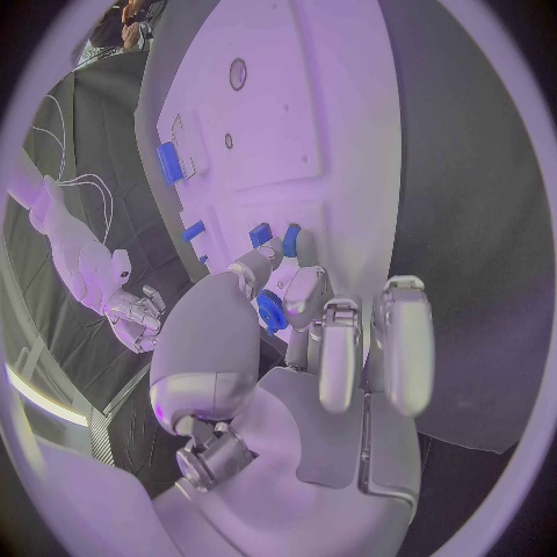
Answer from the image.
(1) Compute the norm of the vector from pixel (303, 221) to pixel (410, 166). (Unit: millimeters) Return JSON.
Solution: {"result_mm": 83}
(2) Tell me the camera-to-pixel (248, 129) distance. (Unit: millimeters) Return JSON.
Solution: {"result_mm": 108}
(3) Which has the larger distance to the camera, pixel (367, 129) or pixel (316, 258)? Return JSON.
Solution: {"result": "pixel (316, 258)"}
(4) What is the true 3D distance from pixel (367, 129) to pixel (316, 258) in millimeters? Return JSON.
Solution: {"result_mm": 85}
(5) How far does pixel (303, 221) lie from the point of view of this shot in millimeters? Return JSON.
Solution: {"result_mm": 123}
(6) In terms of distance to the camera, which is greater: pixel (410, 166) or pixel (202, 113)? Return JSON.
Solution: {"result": "pixel (202, 113)"}
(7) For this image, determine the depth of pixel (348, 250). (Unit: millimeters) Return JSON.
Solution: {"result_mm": 110}
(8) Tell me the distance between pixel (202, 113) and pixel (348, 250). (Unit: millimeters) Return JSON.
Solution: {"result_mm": 195}
